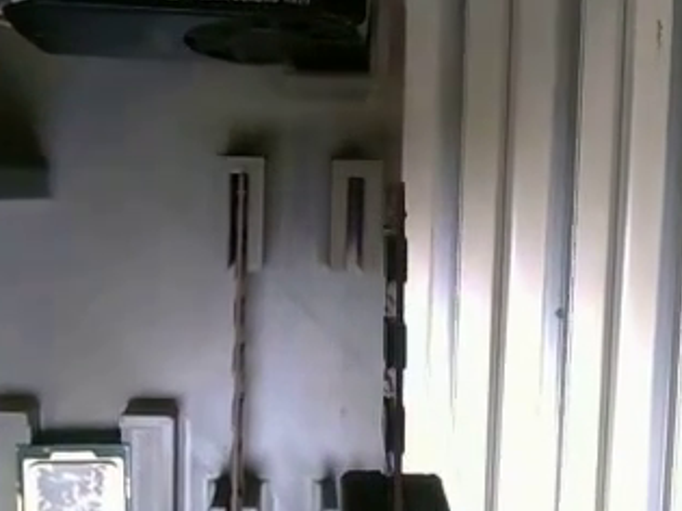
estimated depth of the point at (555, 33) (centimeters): 29
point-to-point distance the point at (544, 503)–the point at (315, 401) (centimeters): 9
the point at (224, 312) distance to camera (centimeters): 28
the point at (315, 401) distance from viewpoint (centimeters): 29
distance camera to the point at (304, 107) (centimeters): 28
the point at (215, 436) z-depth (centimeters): 29
